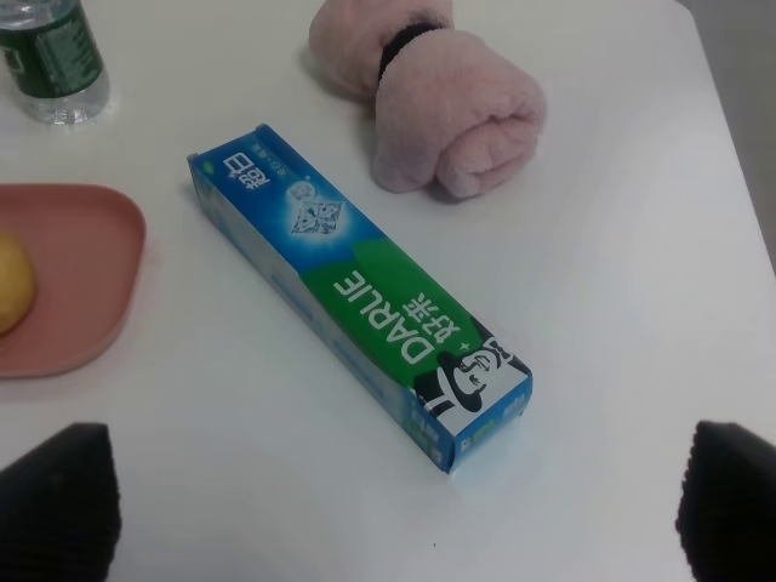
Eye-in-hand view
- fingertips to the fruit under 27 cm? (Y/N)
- N
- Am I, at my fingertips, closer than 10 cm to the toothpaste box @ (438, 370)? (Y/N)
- N
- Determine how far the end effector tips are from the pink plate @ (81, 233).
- 39.8 cm
